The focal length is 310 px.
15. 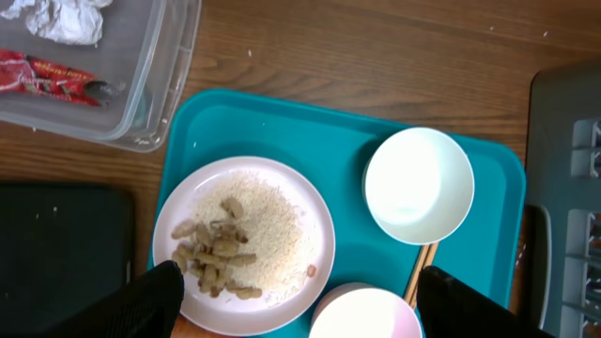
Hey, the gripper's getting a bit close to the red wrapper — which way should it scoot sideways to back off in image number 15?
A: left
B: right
B
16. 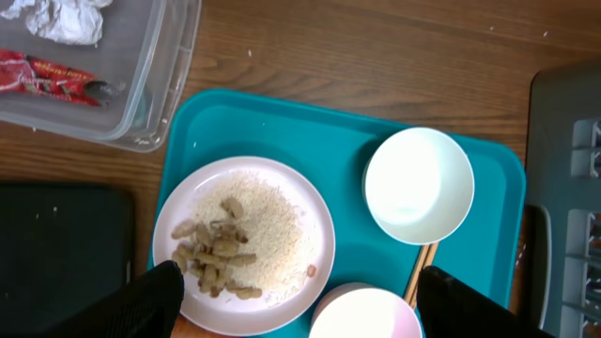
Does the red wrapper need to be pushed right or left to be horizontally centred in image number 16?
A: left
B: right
B
